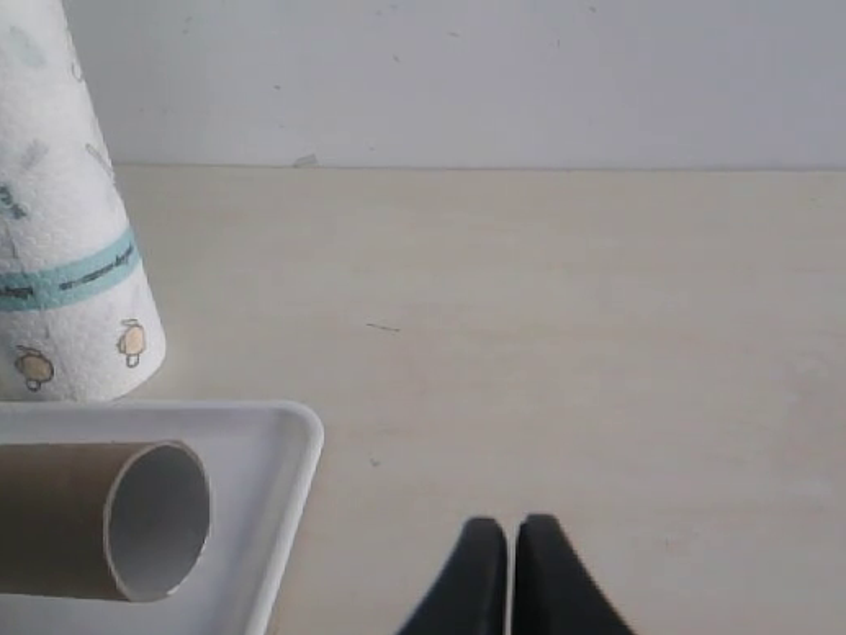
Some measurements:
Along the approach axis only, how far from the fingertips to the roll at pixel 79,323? 279 mm.
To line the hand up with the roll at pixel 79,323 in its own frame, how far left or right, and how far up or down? 210 mm left / 50 mm down.
